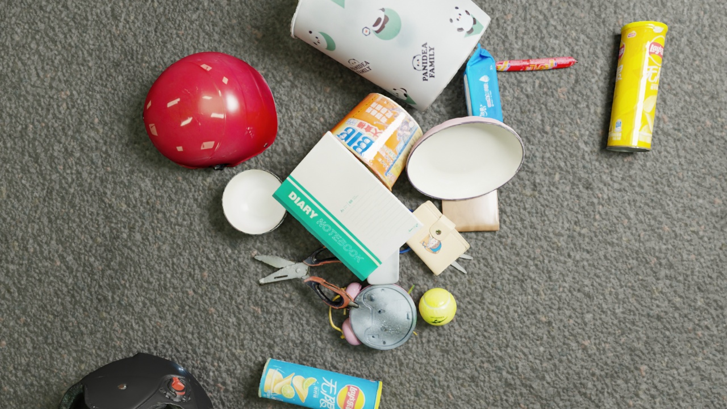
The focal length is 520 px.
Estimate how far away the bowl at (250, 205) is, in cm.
93.3
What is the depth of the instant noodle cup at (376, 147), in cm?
88.6
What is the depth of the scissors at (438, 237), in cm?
94.7
